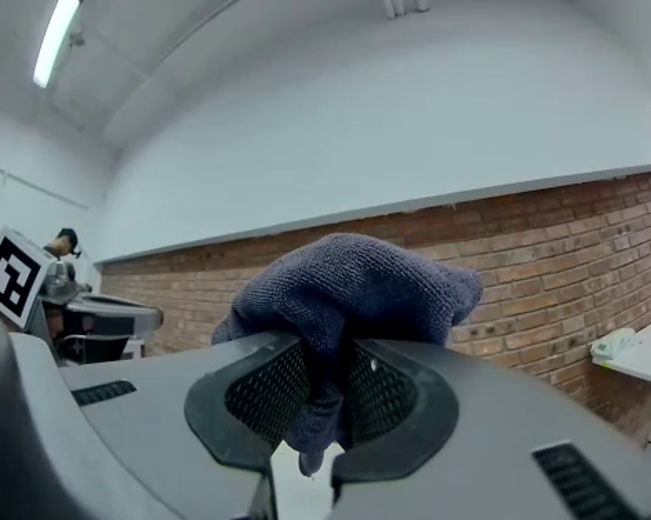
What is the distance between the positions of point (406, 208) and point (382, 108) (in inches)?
17.07

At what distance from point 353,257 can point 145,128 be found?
315.1cm

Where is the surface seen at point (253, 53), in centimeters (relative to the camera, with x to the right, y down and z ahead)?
(-60.2, -165.0, 114.9)

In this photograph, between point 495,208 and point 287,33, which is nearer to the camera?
point 495,208

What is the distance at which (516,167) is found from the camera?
496 millimetres

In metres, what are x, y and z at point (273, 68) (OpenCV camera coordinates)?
(-0.347, -1.242, 1.006)

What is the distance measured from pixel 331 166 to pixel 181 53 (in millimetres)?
2059

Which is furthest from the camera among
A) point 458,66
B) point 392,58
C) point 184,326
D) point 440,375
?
point 184,326

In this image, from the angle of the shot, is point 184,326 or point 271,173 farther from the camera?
point 184,326

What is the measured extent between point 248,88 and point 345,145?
942 millimetres

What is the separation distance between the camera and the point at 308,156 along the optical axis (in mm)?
790

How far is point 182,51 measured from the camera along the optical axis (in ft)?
3.64

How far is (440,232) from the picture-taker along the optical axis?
0.71 meters

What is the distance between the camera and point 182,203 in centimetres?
108.2

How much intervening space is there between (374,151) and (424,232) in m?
0.35

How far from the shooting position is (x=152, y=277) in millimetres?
1350

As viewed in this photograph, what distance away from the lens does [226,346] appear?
7.8 centimetres

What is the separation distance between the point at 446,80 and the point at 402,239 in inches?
27.79

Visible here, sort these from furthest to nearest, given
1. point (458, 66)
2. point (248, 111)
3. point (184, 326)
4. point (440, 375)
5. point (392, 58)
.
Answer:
point (184, 326), point (248, 111), point (392, 58), point (458, 66), point (440, 375)

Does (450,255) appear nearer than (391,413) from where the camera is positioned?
No

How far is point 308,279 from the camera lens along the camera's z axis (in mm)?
90

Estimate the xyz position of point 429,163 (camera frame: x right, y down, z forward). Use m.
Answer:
(0.352, -0.314, 0.608)

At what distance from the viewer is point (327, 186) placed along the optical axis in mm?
737
